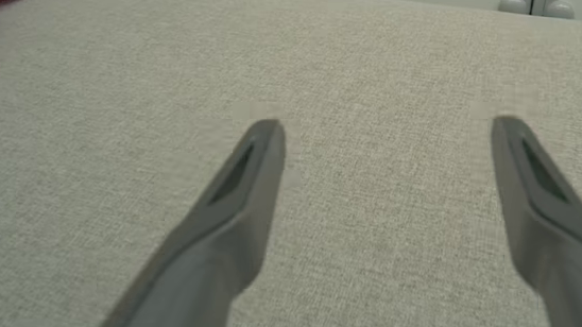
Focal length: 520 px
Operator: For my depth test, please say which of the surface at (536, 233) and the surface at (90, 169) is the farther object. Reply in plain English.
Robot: Of the surface at (536, 233) and the surface at (90, 169), the more distant from the viewpoint is the surface at (90, 169).
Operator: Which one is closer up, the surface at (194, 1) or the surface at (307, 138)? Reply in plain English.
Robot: For the surface at (194, 1) versus the surface at (307, 138), closer to the camera is the surface at (307, 138).
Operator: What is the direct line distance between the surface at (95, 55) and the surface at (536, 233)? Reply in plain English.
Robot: Measured point to point, the surface at (95, 55) and the surface at (536, 233) are 0.351 metres apart.
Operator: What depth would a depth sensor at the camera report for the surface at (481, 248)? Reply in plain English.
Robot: The camera is separated from the surface at (481, 248) by 0.212 metres.
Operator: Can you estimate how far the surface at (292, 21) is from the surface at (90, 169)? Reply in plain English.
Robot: The surface at (90, 169) and the surface at (292, 21) sit about 0.186 metres from each other.
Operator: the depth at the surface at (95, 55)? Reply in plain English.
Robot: From the look of it, the surface at (95, 55) is 0.373 metres from the camera.
